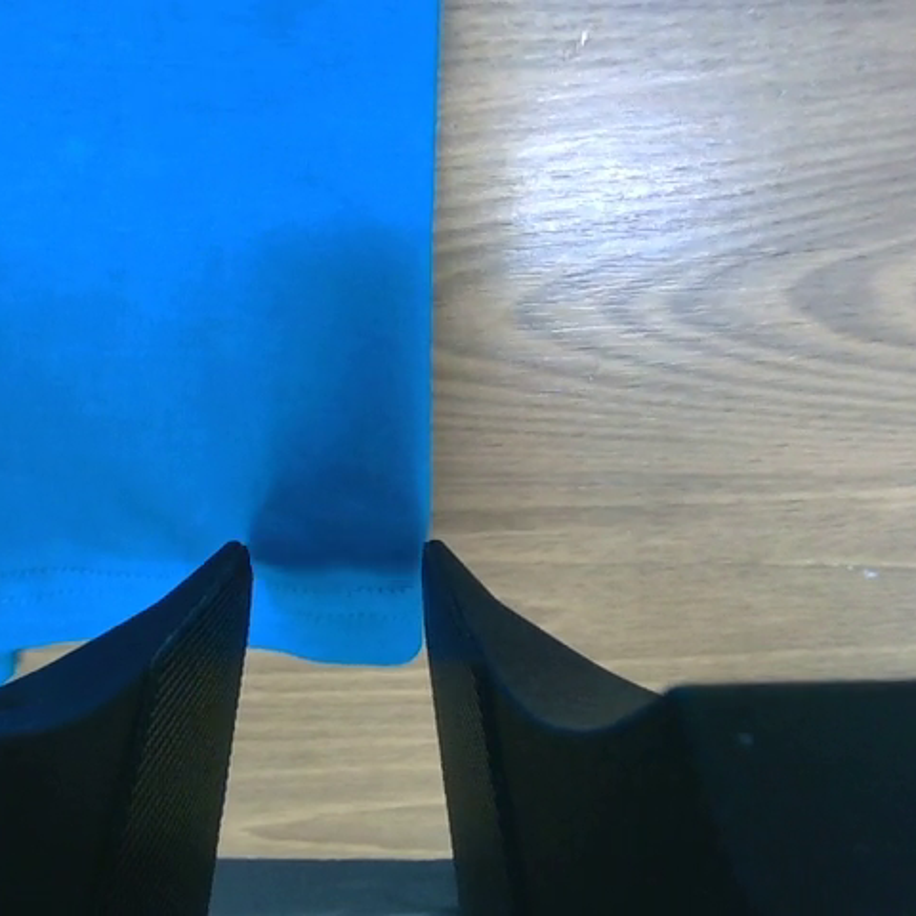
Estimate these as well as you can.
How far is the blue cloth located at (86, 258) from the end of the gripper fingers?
0.071 m
